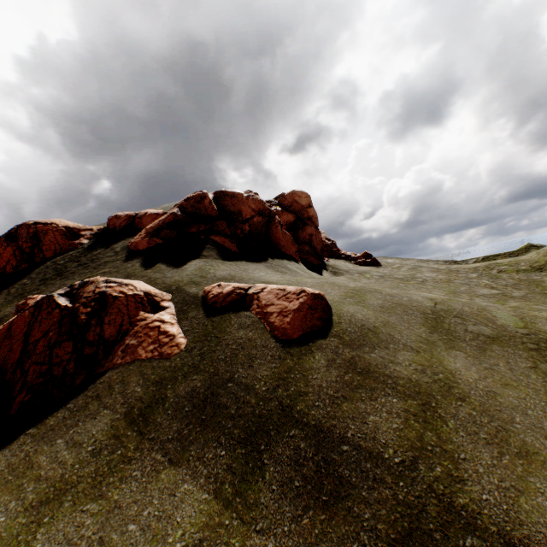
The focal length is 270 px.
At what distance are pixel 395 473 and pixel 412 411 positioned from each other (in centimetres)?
165

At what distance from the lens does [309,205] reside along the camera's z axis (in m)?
29.3

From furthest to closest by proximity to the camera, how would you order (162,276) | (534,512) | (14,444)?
(162,276) → (14,444) → (534,512)

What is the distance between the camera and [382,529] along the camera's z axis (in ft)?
15.1

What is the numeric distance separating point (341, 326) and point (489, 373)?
4.62 m

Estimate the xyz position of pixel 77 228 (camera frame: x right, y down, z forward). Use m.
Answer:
(-14.41, -3.30, 20.09)

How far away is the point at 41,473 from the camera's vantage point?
600cm

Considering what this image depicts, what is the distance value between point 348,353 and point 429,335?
409 centimetres

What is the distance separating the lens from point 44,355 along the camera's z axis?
834cm

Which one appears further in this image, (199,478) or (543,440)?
(543,440)

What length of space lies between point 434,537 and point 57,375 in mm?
9841

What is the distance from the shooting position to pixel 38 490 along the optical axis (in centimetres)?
570

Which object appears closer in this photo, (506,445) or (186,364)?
(506,445)

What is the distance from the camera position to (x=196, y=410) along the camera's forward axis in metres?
6.95

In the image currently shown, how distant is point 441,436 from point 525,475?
145 centimetres

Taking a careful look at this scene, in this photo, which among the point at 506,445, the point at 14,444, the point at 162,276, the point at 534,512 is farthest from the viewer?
the point at 162,276

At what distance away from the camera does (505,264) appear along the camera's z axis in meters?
39.8

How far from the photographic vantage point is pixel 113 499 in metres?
5.43

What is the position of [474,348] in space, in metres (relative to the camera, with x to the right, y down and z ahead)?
(7.27, 2.70, 9.88)

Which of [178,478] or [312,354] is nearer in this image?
[178,478]

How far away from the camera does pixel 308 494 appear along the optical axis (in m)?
5.15

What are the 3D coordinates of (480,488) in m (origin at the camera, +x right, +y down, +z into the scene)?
(3.82, 3.97, 5.05)

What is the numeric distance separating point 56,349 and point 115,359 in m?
1.75
